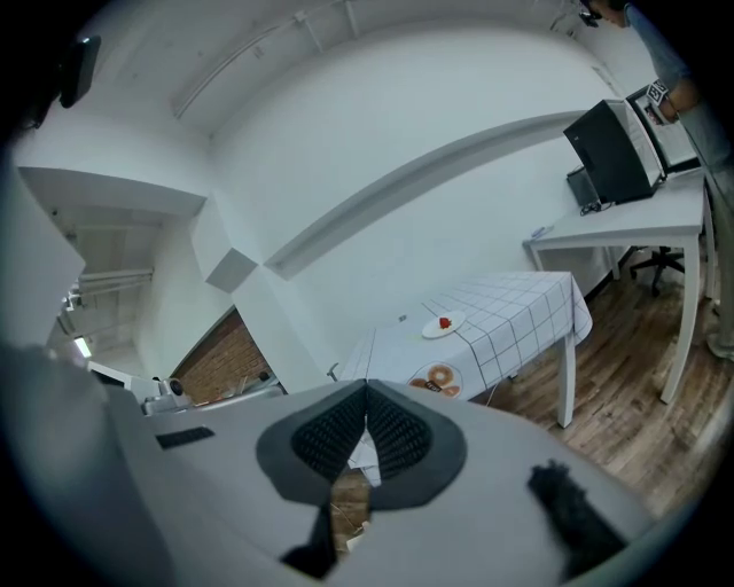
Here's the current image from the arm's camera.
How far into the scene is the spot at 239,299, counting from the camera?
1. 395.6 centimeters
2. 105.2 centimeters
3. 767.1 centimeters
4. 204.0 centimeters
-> 2.
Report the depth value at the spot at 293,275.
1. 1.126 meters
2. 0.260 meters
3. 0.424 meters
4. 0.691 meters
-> 1.
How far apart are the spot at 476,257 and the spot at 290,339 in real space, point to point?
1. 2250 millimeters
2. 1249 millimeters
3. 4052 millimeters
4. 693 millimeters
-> 2.
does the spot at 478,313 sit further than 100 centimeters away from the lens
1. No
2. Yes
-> 1.
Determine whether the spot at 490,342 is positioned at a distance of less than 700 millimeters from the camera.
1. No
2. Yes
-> 2.
